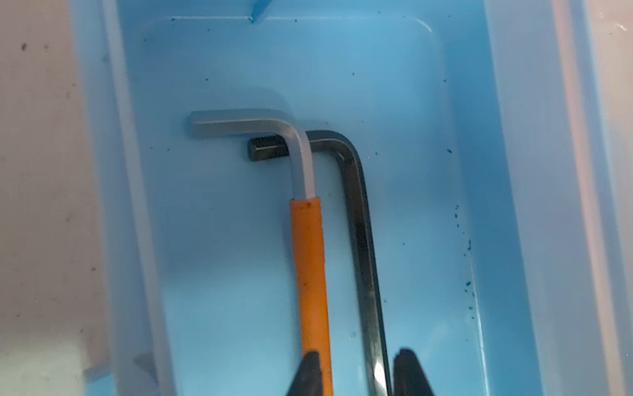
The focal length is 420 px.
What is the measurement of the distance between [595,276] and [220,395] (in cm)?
12.5

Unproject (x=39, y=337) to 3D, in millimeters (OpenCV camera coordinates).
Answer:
(-81, 37, 138)

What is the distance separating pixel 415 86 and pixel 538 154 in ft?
0.305

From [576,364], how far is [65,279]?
0.148 metres

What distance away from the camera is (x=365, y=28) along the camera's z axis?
0.576 ft

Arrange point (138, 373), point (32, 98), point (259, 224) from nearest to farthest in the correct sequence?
point (138, 373)
point (32, 98)
point (259, 224)

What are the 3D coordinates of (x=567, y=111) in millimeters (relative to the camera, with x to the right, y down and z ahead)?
(60, -19, 93)

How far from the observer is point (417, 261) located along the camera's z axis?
193mm

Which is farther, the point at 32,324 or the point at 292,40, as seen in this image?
the point at 292,40

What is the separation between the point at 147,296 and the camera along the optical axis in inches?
3.27

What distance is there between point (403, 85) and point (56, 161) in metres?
0.134

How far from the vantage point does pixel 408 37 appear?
0.185 m

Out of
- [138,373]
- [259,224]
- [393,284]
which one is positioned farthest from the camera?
[393,284]

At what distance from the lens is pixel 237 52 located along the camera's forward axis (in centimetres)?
15.4

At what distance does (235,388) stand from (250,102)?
3.76 inches

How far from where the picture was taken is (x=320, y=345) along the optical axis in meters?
0.158

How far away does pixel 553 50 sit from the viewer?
93 millimetres

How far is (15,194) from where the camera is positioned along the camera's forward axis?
133mm

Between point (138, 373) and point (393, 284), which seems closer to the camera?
point (138, 373)

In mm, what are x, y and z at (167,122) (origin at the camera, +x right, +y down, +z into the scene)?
(-50, -25, 146)

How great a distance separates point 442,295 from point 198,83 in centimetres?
13.9

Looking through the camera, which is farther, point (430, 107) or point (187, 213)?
point (430, 107)

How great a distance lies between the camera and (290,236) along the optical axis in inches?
6.57
